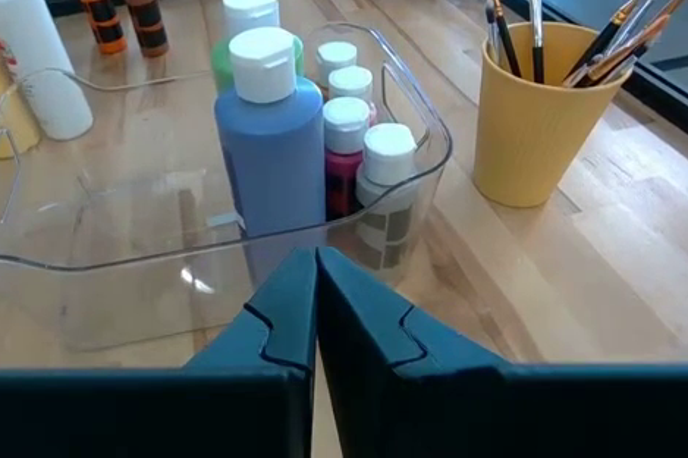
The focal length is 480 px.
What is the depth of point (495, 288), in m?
0.29
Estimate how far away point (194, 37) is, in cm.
57.7
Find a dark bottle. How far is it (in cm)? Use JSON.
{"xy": [141, 0], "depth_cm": 51.8}
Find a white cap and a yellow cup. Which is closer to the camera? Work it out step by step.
White cap: pixel (261, 46), depth ≈ 19.4 cm
Yellow cup: pixel (539, 118), depth ≈ 27.6 cm
Comparison: 19.4 < 27.6
Closer to the camera: white cap
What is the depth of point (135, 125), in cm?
45.6
